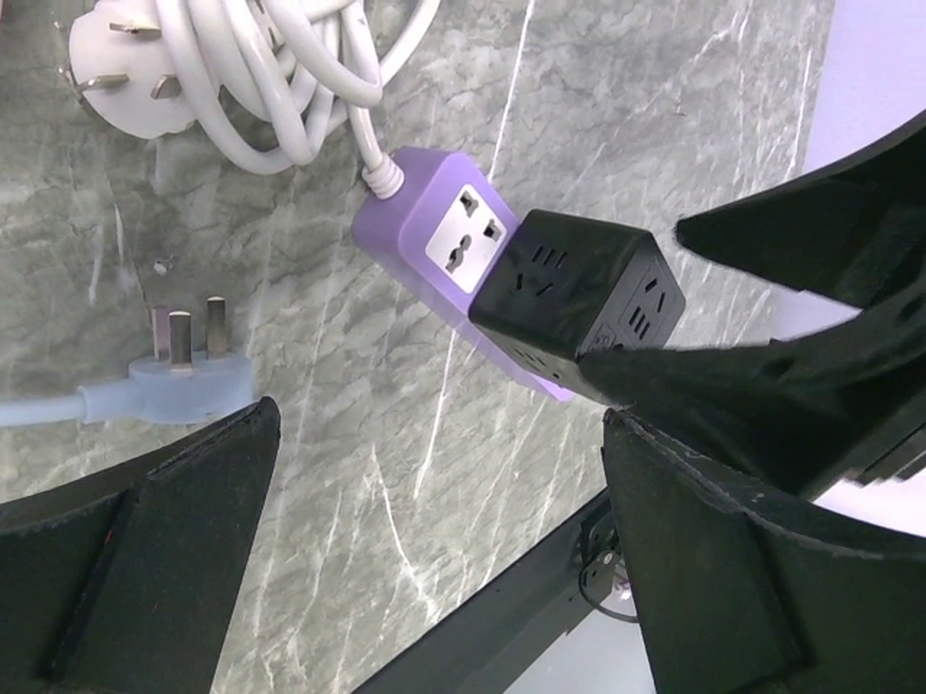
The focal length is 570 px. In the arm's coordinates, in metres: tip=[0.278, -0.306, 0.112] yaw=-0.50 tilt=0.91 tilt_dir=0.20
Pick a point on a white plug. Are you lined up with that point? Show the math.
White plug: at (123, 64)
Where the gripper would land if it went straight down: (265, 332)
Offset right in the picture: about -0.038 m
Offset up in the picture: about 0.088 m
Picture right, in the arm's axes = (cos(yaw), sin(yaw)) = (cos(-0.50), sin(-0.50)) = (0.878, -0.479)
Picture up, in the arm's axes = (-sin(yaw), cos(yaw)) = (0.479, 0.878)
Move = offset right * picture right + offset up * picture up = -0.038 * (0.878, -0.479) + 0.088 * (0.479, 0.878) = (0.009, 0.095) m
Goal = tip + move = (0.278, -0.306) + (0.009, 0.095) = (0.287, -0.211) m
Distance to move = sqrt(0.009^2 + 0.095^2) = 0.095 m
Lined up (within 0.02 m)? 0.095 >= 0.02, so no
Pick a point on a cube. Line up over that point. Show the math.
Cube: at (586, 297)
Where the gripper would land if it went straight down: (265, 332)
Offset right in the picture: about 0.090 m
Offset up in the picture: about 0.014 m
Picture right, in the arm's axes = (cos(yaw), sin(yaw)) = (cos(-0.50), sin(-0.50)) = (0.878, -0.479)
Picture up, in the arm's axes = (-sin(yaw), cos(yaw)) = (0.479, 0.878)
Move = offset right * picture right + offset up * picture up = 0.090 * (0.878, -0.479) + 0.014 * (0.479, 0.878) = (0.086, -0.031) m
Goal = tip + move = (0.278, -0.306) + (0.086, -0.031) = (0.364, -0.337) m
Distance to move = sqrt(0.086^2 + (-0.031)^2) = 0.091 m
Lined up before the move (within 0.02 m)? 0.091 >= 0.02, so no
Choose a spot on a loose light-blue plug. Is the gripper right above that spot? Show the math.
Loose light-blue plug: at (174, 376)
Where the gripper would land if it went straight down: (265, 332)
Offset right in the picture: about -0.042 m
Offset up in the picture: about 0.002 m
Picture right, in the arm's axes = (cos(yaw), sin(yaw)) = (cos(-0.50), sin(-0.50)) = (0.878, -0.479)
Picture up, in the arm's axes = (-sin(yaw), cos(yaw)) = (0.479, 0.878)
Move = offset right * picture right + offset up * picture up = -0.042 * (0.878, -0.479) + 0.002 * (0.479, 0.878) = (-0.036, 0.022) m
Goal = tip + move = (0.278, -0.306) + (-0.036, 0.022) = (0.242, -0.284) m
Distance to move = sqrt((-0.036)^2 + 0.022^2) = 0.042 m
Lined up (within 0.02 m)? 0.042 >= 0.02, so no
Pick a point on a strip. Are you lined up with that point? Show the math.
Strip: at (434, 239)
Where the gripper would land if it went straight down: (265, 332)
Offset right in the picture: about 0.057 m
Offset up in the picture: about 0.033 m
Picture right, in the arm's axes = (cos(yaw), sin(yaw)) = (cos(-0.50), sin(-0.50)) = (0.878, -0.479)
Picture up, in the arm's axes = (-sin(yaw), cos(yaw)) = (0.479, 0.878)
Move = offset right * picture right + offset up * picture up = 0.057 * (0.878, -0.479) + 0.033 * (0.479, 0.878) = (0.066, 0.002) m
Goal = tip + move = (0.278, -0.306) + (0.066, 0.002) = (0.344, -0.304) m
Distance to move = sqrt(0.066^2 + 0.002^2) = 0.066 m
Lined up (within 0.02 m)? 0.066 >= 0.02, so no
